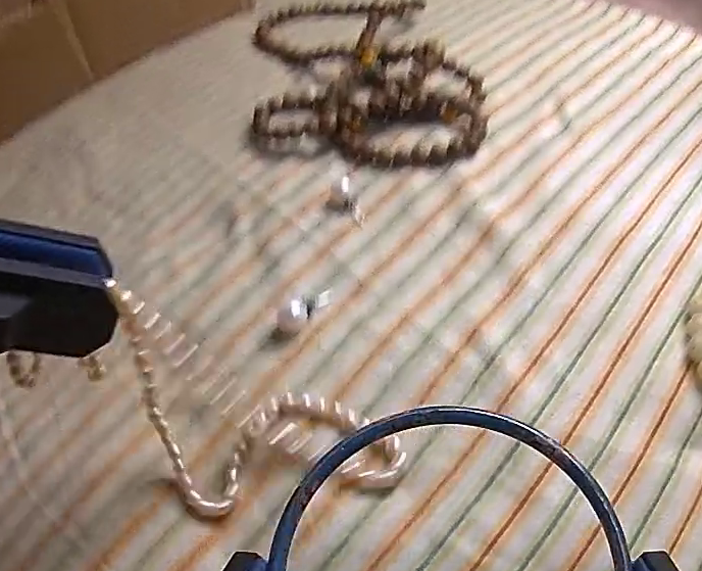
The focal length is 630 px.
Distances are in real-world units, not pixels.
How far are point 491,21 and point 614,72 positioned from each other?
68mm

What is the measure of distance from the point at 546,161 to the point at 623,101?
5.8 cm

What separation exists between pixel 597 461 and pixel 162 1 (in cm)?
28.8

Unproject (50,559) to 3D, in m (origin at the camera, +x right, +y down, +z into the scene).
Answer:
(-0.085, 0.069, 0.146)

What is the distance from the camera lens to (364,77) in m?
0.253

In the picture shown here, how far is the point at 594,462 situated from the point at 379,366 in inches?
2.45

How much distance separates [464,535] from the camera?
136 mm

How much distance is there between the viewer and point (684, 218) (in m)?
0.189

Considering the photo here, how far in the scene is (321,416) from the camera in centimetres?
16.1

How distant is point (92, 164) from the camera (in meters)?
0.253

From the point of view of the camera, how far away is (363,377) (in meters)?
0.167

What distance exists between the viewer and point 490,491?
0.142 metres

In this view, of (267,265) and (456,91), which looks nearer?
(267,265)

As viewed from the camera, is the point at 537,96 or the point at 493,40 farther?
the point at 493,40

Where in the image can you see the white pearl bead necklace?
(210, 507)

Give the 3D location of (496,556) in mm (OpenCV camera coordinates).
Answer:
(33, 62, 131)

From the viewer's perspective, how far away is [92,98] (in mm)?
291

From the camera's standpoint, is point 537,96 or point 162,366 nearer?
point 162,366
